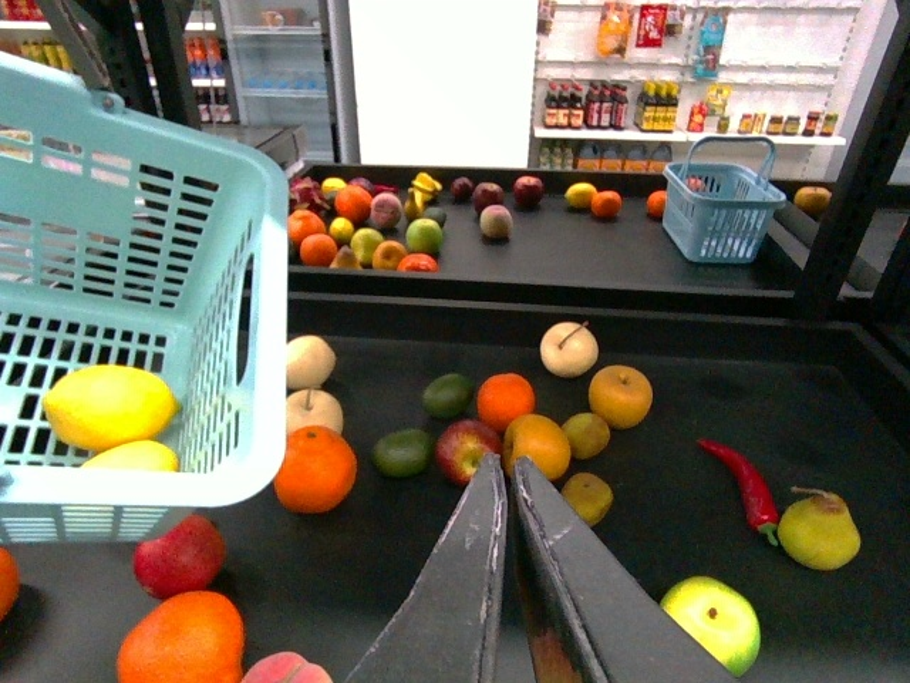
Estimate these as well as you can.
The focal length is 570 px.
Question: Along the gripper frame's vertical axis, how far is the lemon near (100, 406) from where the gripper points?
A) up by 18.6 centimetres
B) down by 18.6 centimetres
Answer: B

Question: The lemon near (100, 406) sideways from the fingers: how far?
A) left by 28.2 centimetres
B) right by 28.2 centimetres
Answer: A

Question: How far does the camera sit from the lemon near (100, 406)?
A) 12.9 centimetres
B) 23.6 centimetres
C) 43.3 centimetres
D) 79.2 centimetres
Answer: C

